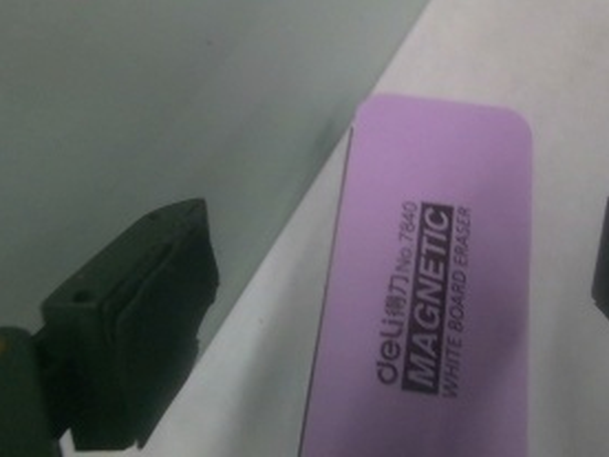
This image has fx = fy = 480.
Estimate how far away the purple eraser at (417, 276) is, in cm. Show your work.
True size ~ 5.0 cm
Endpoints: (328, 275), (527, 279)
Apparent size = sqrt((527 - 328)**2 + (279 - 275)**2) = 199 px
Distance = focal length * true size / apparent size = 480 * 5.0 / 199 = 12.1 cm
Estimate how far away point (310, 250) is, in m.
0.152
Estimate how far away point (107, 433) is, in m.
0.064
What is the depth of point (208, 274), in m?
0.088
